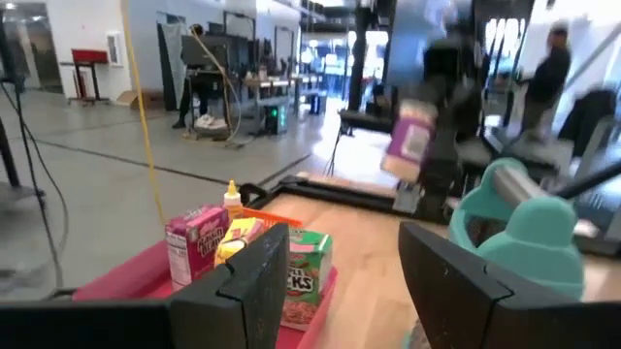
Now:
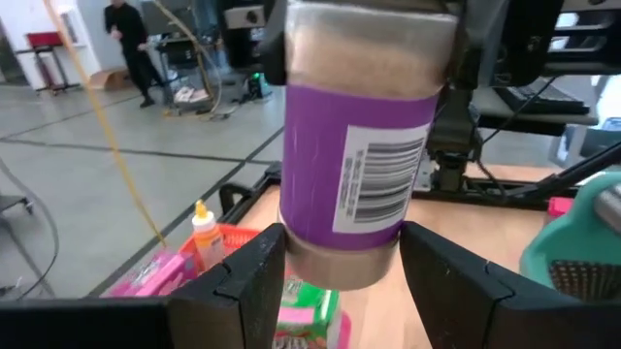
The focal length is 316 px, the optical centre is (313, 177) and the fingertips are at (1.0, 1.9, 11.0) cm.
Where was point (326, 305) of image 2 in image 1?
[323, 243]
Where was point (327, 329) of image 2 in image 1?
[321, 259]
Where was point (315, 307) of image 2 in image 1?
[315, 244]
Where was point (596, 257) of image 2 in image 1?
[492, 215]
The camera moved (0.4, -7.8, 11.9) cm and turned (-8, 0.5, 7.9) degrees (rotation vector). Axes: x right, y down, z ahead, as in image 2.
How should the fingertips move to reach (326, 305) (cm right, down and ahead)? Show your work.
In image 1: (323, 243)
Lens distortion: small
Corrected for the turn = (323, 243) rotated by (8, -0.5, -7.9) degrees = (326, 196)
Parallax in y = 196 - 305 = -109 px
Pixels from centre = 196 - 177 = 19 px
Depth = (focal length * move down - pixels from centre * move ahead) / parallax = (316 * (-7.8) - 19 * 11.9) / (-109) = (-2464.8 - 226.1) / (-109) = -2690.9 / (-109) = 24.7 cm
Right of the camera = (x - centre x) * depth / focal length = (326 - 313) * 24.7 / 316 = 1.0 cm
Down from the camera = (y - centre y) * depth / focal length = (305 - 177) * 24.7 / 316 = 10.0 cm
Offset = (right, down, depth) - fingertips = (1.0, 10.0, 24.7) - (1.0, 1.9, 11.0) = (0.0, 8.1, 13.7) cm
Is that point where the fingertips would close? no
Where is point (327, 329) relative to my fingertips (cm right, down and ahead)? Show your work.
In image 1: (321, 259)
Lens distortion: small
Corrected for the turn = (321, 259) rotated by (8, -0.5, -7.9) degrees = (326, 212)
Parallax in y = 212 - 329 = -117 px
Pixels from centre = 212 - 177 = 35 px
Depth = (focal length * move down - pixels from centre * move ahead) / parallax = (316 * (-7.8) - 35 * 11.9) / (-117) = (-2464.8 - 416.5) / (-117) = -2881.3 / (-117) = 24.6 cm
Right of the camera = (x - centre x) * depth / focal length = (327 - 313) * 24.6 / 316 = 1.1 cm
Down from the camera = (y - centre y) * depth / focal length = (329 - 177) * 24.6 / 316 = 11.8 cm
Offset = (right, down, depth) - fingertips = (1.1, 11.8, 24.6) - (1.0, 1.9, 11.0) = (0.1, 9.9, 13.6) cm
Is that point where the fingertips would close? no
